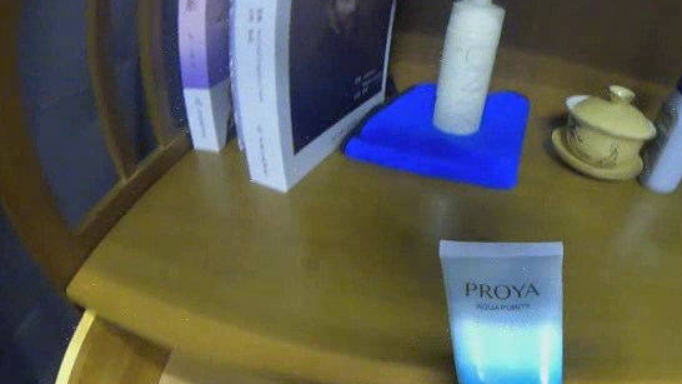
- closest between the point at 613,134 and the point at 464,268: The point at 464,268.
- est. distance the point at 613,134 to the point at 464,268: 9.1 inches.
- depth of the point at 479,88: 12.1 inches.
